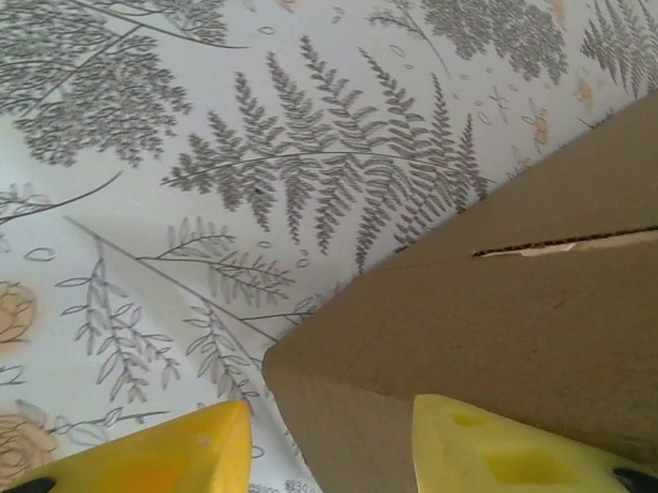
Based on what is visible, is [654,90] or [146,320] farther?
[654,90]

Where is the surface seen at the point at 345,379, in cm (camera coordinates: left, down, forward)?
(-0.4, 3.4, 12.4)

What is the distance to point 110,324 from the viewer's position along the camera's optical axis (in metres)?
0.147

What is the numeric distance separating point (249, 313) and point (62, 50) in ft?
0.348

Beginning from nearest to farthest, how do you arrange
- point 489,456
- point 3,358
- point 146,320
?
point 489,456, point 3,358, point 146,320

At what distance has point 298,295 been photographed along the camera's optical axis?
0.181 m

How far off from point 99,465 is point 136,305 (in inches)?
3.54

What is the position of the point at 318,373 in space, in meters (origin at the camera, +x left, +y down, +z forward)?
(0.003, 0.036, 0.134)

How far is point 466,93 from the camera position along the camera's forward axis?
25.0 centimetres

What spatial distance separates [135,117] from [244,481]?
12.4cm

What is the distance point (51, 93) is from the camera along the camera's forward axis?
5.88 inches

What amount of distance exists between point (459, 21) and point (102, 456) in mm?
262

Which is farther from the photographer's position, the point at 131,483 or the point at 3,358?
the point at 3,358

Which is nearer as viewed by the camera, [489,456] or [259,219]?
[489,456]

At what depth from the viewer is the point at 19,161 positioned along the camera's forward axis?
0.465 ft

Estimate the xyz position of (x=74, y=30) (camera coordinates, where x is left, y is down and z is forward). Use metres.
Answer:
(0.084, -0.071, 0.156)

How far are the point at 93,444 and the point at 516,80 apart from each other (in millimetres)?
268

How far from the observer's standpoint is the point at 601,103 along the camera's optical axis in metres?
0.317

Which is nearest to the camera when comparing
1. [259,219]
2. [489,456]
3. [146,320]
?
[489,456]

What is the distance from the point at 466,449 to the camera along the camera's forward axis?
69mm

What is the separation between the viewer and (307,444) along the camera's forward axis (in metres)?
0.161

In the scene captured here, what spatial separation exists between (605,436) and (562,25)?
1.034ft

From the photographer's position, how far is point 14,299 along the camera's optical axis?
135mm
